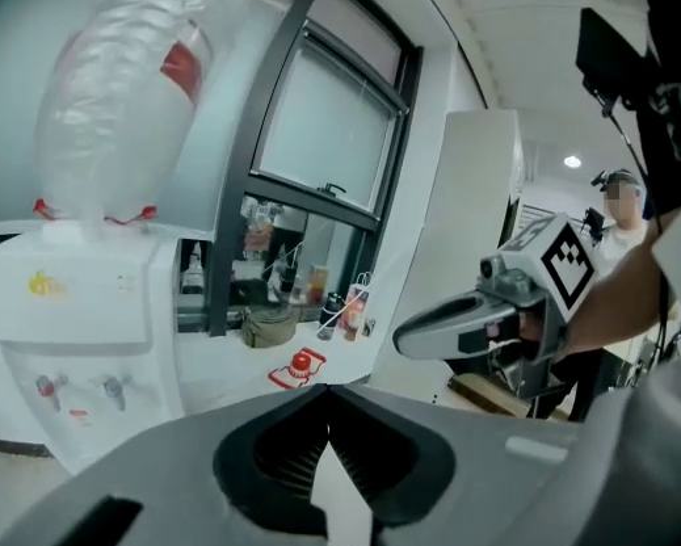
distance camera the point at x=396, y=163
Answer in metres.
The point at x=396, y=163 is at a depth of 1.250 m.

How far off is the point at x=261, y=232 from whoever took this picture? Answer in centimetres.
Measured from the camera, the point at x=261, y=232 is 100.1 cm away.

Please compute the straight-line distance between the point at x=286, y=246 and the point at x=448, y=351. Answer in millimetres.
The vector from the point at x=286, y=246 to the point at x=448, y=351 has a length of 1133 mm.

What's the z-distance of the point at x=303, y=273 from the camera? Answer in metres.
Relative to the camera, the point at x=303, y=273 sits at a depth of 1.396 m.

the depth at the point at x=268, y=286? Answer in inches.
The point at x=268, y=286 lies at roughly 47.3 in from the camera.

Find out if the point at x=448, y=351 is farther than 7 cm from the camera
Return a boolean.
True

